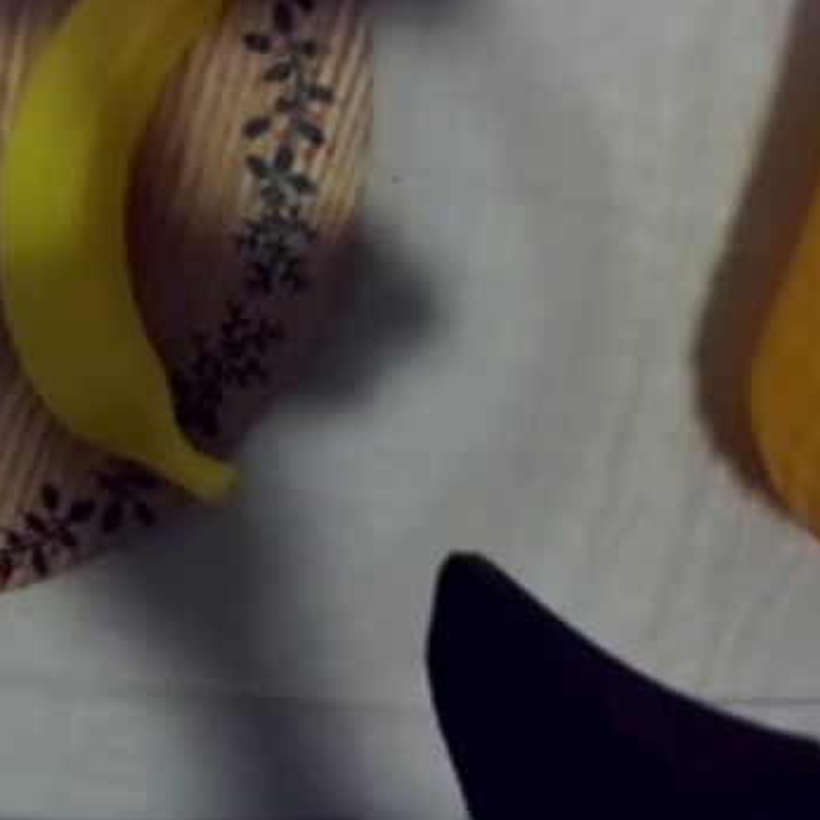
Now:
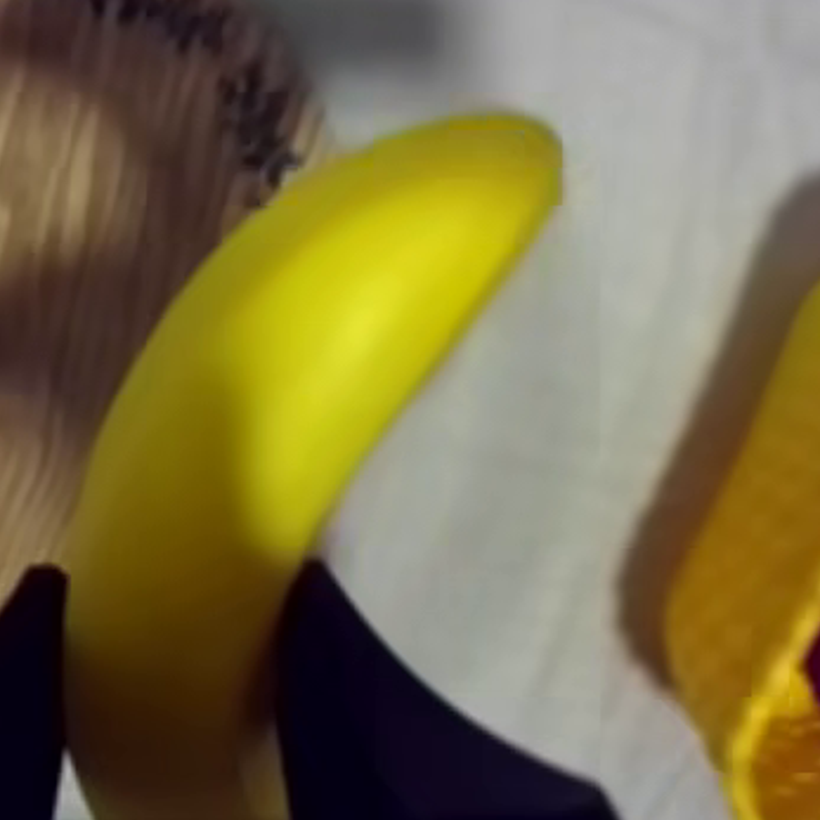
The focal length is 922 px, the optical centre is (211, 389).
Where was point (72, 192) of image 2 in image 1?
out of view
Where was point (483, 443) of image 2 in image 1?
[518, 180]
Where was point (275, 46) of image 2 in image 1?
out of view
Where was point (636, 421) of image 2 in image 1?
[695, 156]
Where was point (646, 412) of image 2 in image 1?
[705, 145]
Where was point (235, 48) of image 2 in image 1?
out of view
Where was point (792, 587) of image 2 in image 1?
out of view
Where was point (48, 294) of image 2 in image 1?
out of view
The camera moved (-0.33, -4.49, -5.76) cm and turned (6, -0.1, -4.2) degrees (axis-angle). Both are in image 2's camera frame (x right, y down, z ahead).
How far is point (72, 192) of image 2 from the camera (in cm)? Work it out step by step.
In image 1: out of view, so can't triangulate
Depth ≈ 28.9 cm
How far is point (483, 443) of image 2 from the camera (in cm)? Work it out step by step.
In image 1: (518, 180)
Lens distortion: too large to triangulate
Depth ≈ 30.6 cm
